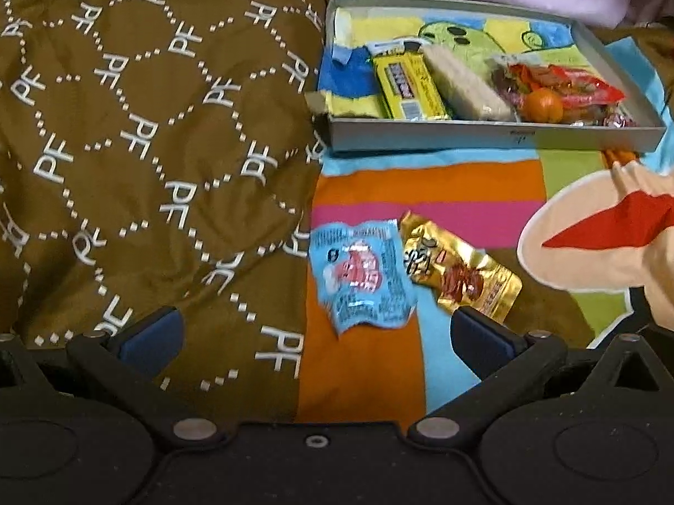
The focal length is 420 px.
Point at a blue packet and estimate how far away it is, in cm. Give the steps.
Position in the image: (363, 284)
Edge pixels: (317, 285), (403, 267)
Size in pixels = √((403 - 317)² + (285 - 267)²) = 88 px
Real size ≈ 5.9 cm
Distance from the camera = focal length · real size / size in pixels = 420 · 5.9 / 88 = 28.2 cm
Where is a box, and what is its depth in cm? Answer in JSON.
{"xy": [350, 134], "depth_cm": 33.9}
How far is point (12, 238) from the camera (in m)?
0.177
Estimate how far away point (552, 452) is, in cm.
4.8
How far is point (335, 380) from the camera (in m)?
0.207
